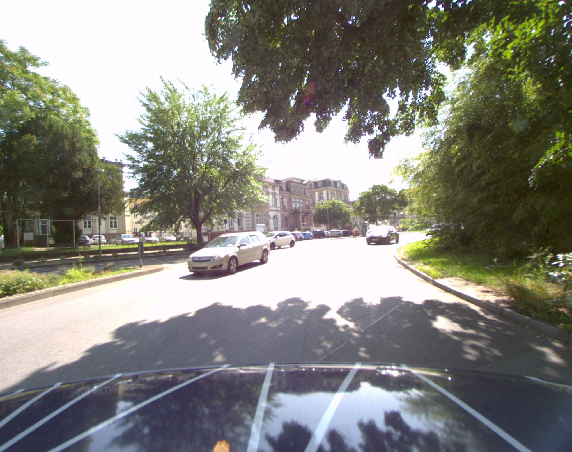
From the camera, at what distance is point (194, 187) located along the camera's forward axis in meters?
23.2

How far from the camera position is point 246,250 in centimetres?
1007

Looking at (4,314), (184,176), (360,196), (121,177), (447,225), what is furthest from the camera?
(360,196)

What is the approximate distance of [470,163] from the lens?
953cm

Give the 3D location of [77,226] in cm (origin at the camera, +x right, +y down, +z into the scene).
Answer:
(-2016, 8, 2352)

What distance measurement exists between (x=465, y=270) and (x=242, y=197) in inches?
745

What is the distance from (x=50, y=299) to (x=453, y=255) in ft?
44.8

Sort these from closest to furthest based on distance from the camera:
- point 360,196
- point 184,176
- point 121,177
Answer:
point 184,176 → point 121,177 → point 360,196

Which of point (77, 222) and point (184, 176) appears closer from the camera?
point (184, 176)

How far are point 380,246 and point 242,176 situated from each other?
1419cm

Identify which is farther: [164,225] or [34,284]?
[164,225]

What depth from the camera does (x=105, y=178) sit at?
2363 centimetres

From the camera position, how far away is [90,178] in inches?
920

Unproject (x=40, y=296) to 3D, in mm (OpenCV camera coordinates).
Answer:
(-6527, 1868, 6339)

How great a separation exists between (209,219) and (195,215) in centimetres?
294

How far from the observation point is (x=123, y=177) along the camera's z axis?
1039 inches

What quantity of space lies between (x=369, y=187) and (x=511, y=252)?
156ft

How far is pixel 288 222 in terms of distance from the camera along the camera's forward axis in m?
60.1

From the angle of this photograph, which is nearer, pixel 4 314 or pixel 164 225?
pixel 4 314

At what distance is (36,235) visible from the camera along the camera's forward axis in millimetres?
34739

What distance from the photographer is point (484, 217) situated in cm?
899

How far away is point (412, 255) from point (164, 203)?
19.5 meters

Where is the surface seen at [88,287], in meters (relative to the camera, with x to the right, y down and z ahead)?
(-6.10, 1.90, 7.45)
